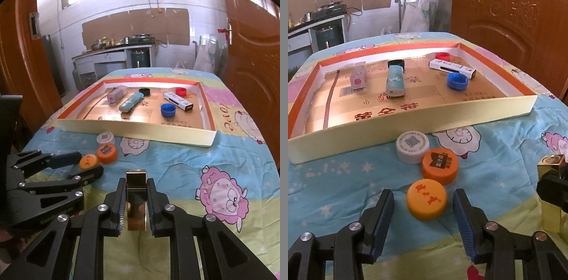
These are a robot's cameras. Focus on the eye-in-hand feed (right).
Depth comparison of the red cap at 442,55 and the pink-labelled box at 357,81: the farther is the red cap.
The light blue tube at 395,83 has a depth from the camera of 204 mm.
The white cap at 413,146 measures 29 mm across.
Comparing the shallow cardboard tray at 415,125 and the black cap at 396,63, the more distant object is the black cap.
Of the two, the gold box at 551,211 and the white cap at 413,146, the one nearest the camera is the gold box.
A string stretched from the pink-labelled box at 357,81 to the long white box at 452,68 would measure 150 mm.
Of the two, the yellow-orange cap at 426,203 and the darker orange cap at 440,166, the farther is the darker orange cap.
